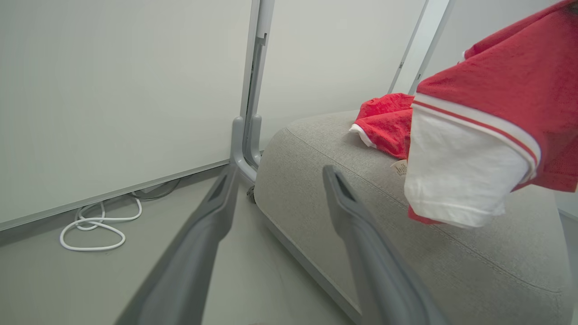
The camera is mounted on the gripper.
Which is farther out, pixel column 288, row 53 or pixel column 108, row 248?
Pixel column 288, row 53.
What is the depth value of pixel column 523, row 254 (cm)?
26.0 cm.
I'd like the distance from the camera to pixel column 128, row 41. Use cm.
43.8 cm.
What distance separates pixel column 523, row 254 from pixel column 141, row 236 (cm)?
74.2 cm.
Along the viewing direction, how far away is pixel column 179, row 132 (cm)?
61.4 cm.
What distance is there between pixel column 179, row 132 and pixel column 108, row 248 (cm)?
33.0 cm.
From pixel column 288, row 53, how far is pixel column 128, row 41 (cm)?
45.8 cm.
